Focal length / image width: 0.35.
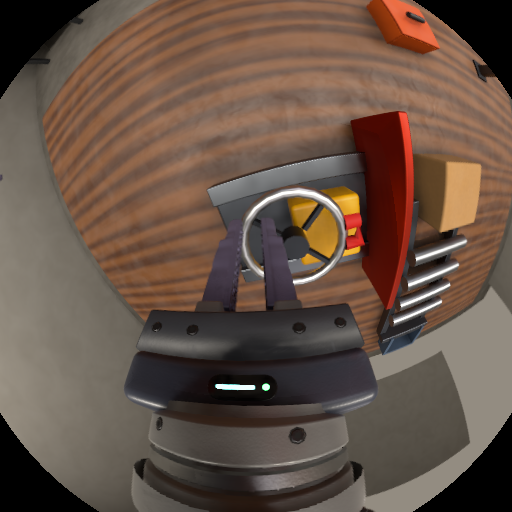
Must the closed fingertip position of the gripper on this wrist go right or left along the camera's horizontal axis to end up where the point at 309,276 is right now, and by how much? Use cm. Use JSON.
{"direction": "right", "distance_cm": 6.7}

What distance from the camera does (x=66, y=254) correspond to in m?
1.198

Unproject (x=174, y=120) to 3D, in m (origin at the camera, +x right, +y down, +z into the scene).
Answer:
(-0.128, -0.212, 0.207)

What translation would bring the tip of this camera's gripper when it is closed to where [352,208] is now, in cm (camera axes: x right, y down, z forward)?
(12.3, -3.1, 3.0)

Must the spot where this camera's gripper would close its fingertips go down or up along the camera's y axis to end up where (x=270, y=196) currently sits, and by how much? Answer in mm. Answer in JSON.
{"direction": "up", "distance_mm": 26}

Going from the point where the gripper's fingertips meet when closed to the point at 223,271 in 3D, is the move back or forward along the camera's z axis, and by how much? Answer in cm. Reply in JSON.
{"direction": "back", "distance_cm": 6.7}

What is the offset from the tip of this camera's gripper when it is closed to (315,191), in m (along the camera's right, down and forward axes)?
(0.057, -0.031, -0.016)

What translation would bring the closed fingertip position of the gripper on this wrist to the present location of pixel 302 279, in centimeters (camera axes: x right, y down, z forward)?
(5.9, 5.5, 4.2)

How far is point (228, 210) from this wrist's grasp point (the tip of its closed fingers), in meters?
0.116

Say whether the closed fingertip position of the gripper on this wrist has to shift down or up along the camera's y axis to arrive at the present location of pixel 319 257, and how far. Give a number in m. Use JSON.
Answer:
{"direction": "down", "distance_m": 0.029}

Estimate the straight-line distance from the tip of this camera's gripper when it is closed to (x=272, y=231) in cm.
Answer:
3.5

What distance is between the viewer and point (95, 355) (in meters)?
1.240

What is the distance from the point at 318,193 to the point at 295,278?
10.3 cm

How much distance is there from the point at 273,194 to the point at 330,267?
0.343 feet

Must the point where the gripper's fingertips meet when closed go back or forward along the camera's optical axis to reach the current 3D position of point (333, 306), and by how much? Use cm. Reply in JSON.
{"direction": "back", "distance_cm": 10.4}

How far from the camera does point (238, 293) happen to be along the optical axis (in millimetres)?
398

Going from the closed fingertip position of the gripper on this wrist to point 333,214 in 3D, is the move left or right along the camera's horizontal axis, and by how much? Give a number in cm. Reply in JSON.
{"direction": "right", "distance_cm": 7.9}

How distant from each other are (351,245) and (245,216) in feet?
0.368

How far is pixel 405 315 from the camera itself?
1.135 ft

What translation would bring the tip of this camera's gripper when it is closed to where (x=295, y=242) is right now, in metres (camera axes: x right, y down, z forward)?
(0.042, 0.014, 0.006)
